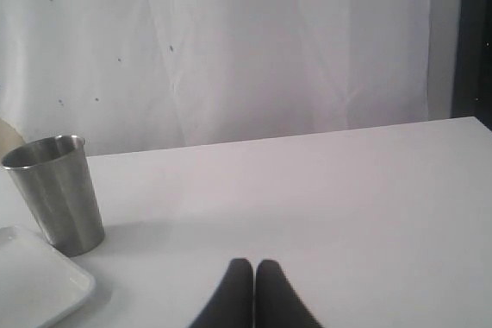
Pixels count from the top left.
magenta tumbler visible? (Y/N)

N

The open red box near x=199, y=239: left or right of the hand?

There isn't an open red box in this view.

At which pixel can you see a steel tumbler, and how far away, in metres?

x=57, y=195, 0.459 m

